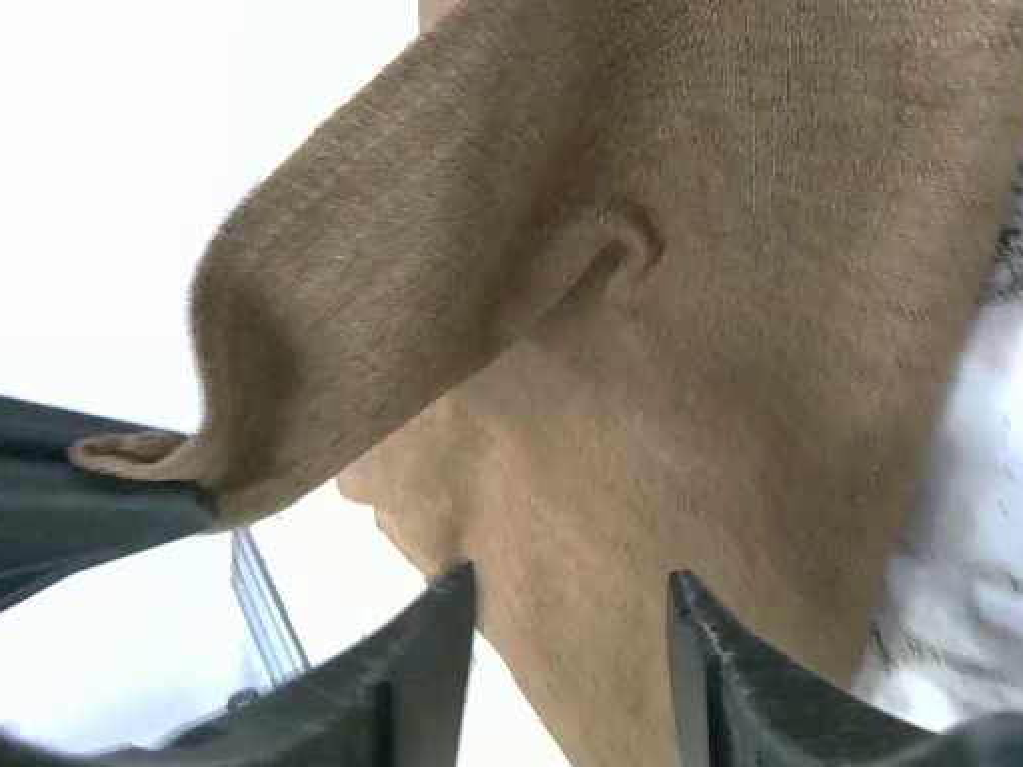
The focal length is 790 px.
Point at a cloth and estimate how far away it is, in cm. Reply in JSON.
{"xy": [616, 280], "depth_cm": 20.3}
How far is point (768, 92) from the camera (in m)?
0.153
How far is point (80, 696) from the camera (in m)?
0.684
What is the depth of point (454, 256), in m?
0.151
